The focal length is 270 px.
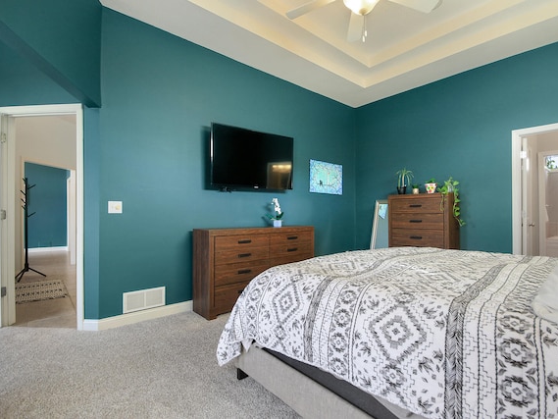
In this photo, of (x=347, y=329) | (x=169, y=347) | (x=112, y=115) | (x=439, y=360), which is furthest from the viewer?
(x=112, y=115)

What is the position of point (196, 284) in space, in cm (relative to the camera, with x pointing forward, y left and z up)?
(288, 86, -78)

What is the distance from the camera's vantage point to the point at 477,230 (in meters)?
3.53

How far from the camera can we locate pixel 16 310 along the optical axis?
9.51 feet

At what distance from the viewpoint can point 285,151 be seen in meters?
3.70

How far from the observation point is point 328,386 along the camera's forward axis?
118cm

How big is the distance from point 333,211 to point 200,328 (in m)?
2.78

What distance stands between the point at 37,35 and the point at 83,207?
134cm

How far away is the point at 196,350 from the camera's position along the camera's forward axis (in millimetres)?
2062

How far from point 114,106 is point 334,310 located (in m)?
2.65

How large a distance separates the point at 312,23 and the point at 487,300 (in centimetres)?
331

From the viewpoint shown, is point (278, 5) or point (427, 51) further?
point (427, 51)

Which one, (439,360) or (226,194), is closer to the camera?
(439,360)

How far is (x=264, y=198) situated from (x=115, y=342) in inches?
86.2

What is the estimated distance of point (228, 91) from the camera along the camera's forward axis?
3.32m

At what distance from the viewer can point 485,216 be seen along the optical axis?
3.46 meters

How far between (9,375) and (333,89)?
4.57m

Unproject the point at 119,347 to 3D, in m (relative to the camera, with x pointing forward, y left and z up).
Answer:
(2.10, 1.22, -1.06)

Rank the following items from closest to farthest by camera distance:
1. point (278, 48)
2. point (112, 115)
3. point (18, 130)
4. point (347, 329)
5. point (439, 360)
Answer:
1. point (439, 360)
2. point (347, 329)
3. point (112, 115)
4. point (278, 48)
5. point (18, 130)

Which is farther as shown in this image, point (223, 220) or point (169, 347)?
point (223, 220)

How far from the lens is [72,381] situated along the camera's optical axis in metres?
1.69

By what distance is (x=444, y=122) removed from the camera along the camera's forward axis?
151 inches

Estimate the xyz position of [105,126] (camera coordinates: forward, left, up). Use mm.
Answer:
(2509, 1577, 757)
